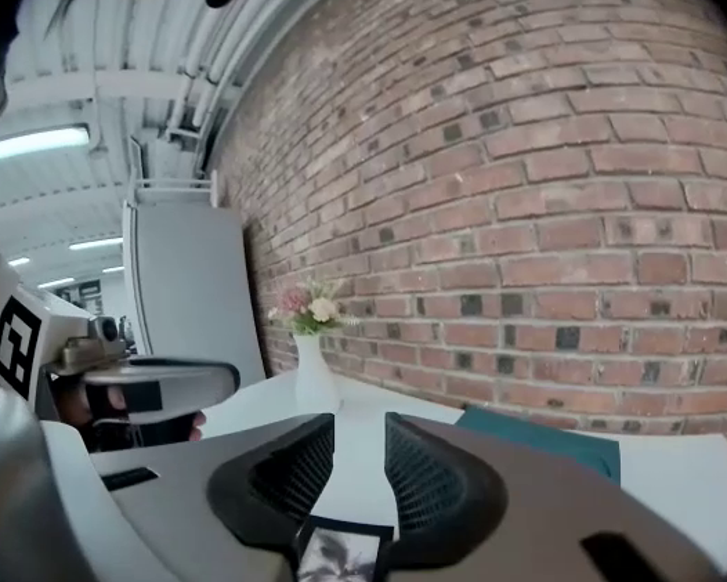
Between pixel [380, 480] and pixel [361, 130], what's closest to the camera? pixel [380, 480]
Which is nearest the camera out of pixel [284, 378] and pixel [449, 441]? pixel [449, 441]
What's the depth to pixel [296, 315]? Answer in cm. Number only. 38.4
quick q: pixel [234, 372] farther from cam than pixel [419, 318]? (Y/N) N
